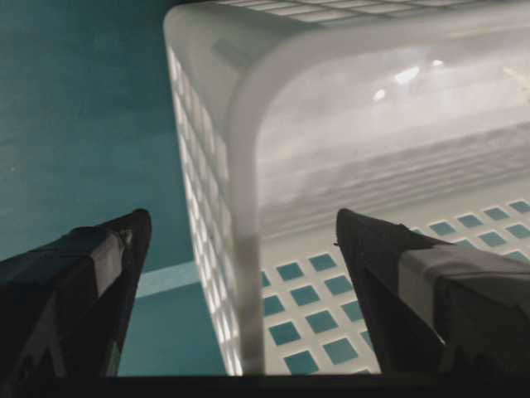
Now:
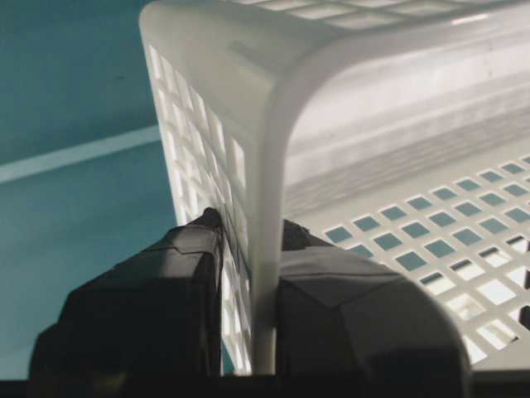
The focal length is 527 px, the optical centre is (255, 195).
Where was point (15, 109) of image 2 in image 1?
[140, 186]
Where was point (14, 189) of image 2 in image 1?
hidden
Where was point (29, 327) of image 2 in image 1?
out of view
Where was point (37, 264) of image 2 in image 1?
out of view
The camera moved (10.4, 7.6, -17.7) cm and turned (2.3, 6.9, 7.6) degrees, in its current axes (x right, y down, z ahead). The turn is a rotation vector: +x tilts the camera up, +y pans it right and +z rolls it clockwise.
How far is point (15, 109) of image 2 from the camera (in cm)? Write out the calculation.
Same point in image 1: (140, 186)
Lens distortion: small
With the camera's turn undone = (140, 186) rotated by (-2.3, -6.9, -7.6) degrees = (73, 227)
Parallax in y = 227 - 109 = 118 px
Pixels from centre = 227 - 195 = 32 px
Depth = (focal length * move down - pixels from centre * move ahead) / parallax = (527 * 7.6 - 32 * (-17.7)) / 118 = (4005.2 - (-566.4)) / 118 = 4571.6 / 118 = 38.7 cm
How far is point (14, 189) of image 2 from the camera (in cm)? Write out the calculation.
Same point in image 1: hidden, so can't triangulate
Depth ~ 40.4 cm
